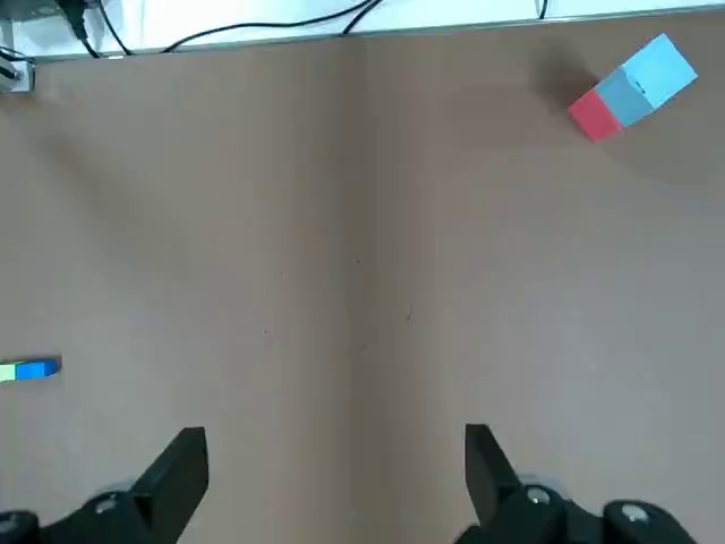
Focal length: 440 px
the depth at the cubes at (30, 367)? Roughly is fine.
56 centimetres.
How far does the spot at (436, 408) lie from the point of view of this shot? Roughly is fine.
57 centimetres.
Quick one: depth of the spot at (210, 405)? Roughly is fine.
58 centimetres.
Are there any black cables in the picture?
Yes, black cables run along the top of the picture.
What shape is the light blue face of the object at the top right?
The light blue face looks roughly square.
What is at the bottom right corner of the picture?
A black gripper finger
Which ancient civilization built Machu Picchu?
Machu Picchu was built by the Inca civilization.
Please determine how far apart the cubes at (30, 367) and the spot at (613, 271) are. Roughly is fine.
77 centimetres.
